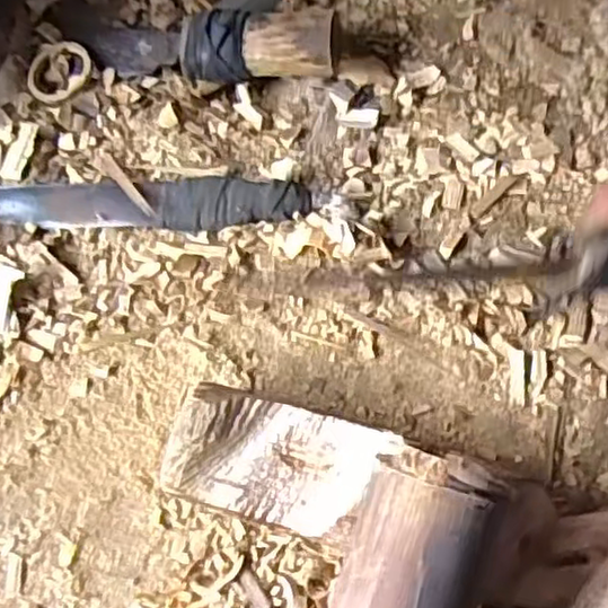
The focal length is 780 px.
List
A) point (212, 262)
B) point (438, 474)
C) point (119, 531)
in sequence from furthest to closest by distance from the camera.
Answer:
point (212, 262) → point (119, 531) → point (438, 474)

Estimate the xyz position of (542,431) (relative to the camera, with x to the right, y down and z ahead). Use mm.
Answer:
(155, 83, 499)

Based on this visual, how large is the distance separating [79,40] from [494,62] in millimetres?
312

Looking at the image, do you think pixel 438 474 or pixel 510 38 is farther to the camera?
pixel 510 38

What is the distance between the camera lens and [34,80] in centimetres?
59.0

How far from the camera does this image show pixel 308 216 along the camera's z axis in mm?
541

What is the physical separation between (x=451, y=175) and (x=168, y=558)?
323mm

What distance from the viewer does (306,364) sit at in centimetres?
52.3

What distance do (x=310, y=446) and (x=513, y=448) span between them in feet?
0.441

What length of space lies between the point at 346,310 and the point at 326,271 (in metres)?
0.032

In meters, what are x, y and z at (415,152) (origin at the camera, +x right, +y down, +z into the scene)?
(0.080, -0.108, 0.564)

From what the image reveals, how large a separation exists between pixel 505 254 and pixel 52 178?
32.5 cm

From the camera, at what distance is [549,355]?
1.672 ft

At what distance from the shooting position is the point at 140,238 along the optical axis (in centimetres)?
55.4

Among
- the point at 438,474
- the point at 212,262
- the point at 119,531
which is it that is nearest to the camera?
the point at 438,474

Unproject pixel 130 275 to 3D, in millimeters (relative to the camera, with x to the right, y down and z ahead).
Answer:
(-119, -19, 543)

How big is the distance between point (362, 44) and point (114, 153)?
20.2cm

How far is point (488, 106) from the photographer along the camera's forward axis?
0.573 m

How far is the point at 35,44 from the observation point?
598 mm

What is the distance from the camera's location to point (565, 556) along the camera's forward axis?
44.4cm

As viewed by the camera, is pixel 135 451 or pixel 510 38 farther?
pixel 510 38

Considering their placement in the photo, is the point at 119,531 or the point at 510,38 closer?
the point at 119,531

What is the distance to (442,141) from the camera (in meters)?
0.566
